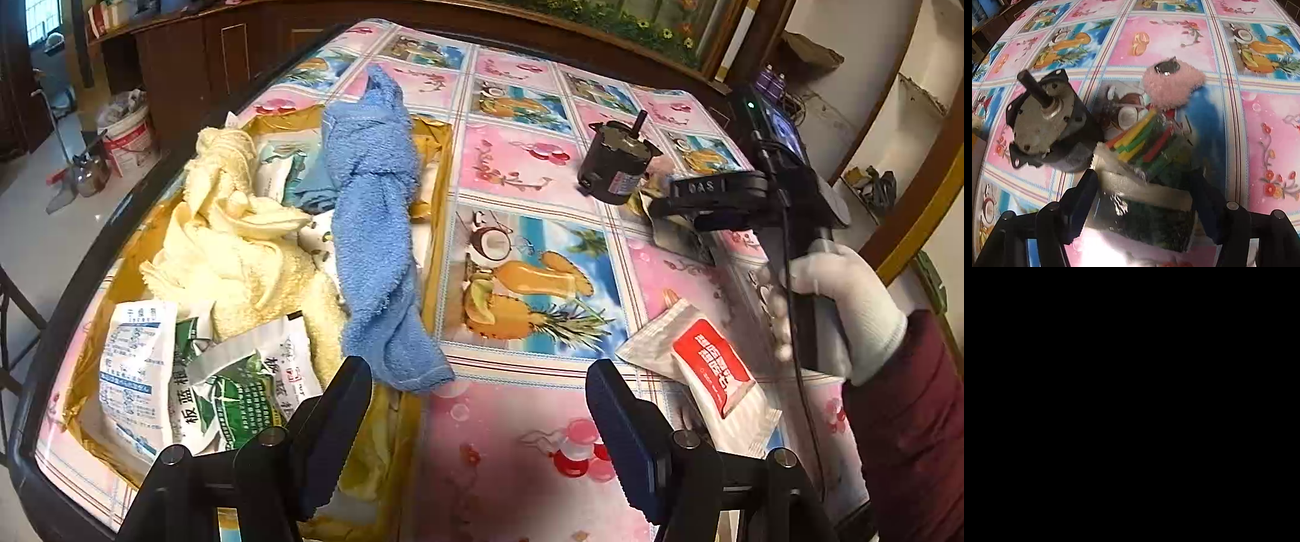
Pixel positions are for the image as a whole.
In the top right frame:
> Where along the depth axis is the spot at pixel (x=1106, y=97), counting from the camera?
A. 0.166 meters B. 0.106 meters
A. 0.166 meters
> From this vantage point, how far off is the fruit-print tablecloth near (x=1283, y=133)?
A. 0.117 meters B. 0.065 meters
A. 0.117 meters
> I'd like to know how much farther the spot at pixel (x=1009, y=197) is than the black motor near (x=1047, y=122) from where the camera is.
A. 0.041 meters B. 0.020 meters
A. 0.041 meters
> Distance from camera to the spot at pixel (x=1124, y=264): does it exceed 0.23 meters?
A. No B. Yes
A. No
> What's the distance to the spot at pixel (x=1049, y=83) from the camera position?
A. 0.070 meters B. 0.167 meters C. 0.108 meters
C. 0.108 meters
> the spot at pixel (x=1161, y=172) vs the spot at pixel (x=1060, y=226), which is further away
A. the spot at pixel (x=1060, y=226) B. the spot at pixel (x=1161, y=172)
B. the spot at pixel (x=1161, y=172)
